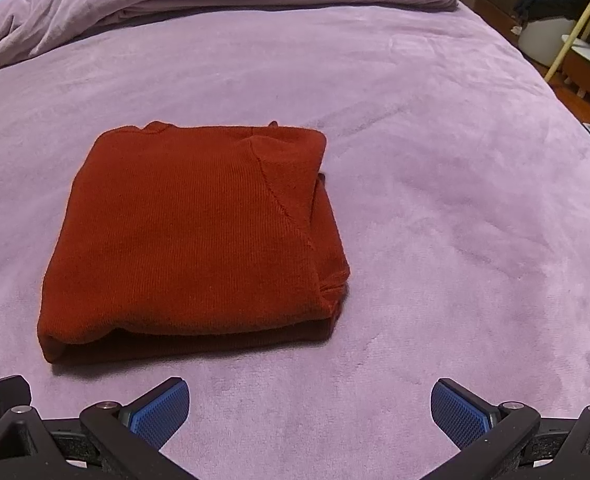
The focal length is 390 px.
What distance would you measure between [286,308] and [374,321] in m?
0.069

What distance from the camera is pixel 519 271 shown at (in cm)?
29.5

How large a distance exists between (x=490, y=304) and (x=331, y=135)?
0.253m

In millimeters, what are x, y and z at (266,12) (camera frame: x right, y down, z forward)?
(-64, -498, 747)

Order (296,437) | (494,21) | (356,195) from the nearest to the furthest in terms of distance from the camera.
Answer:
(296,437) < (356,195) < (494,21)

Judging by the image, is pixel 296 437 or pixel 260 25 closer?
pixel 296 437

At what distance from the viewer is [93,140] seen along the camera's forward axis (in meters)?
0.457

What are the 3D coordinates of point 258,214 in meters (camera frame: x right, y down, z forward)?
(-0.027, -0.019, 0.288)

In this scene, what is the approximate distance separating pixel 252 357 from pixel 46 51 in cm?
98.1

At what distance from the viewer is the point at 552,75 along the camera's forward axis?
1.671m

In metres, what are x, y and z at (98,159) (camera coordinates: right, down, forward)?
(-0.191, -0.084, 0.343)

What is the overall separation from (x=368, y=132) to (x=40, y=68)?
0.757 meters

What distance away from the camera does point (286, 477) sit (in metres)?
0.206

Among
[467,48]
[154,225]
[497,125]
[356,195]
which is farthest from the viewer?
[467,48]

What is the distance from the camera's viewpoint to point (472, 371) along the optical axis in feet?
0.796

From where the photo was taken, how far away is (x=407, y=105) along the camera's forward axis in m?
0.473

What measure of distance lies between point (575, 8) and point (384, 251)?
90.05 inches

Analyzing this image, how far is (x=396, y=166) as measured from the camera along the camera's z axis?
0.396 m

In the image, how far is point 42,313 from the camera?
0.789ft

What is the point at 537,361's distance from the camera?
23.7 cm

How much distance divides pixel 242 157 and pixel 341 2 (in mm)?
669

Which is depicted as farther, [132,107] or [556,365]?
[132,107]

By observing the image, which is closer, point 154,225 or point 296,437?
point 296,437
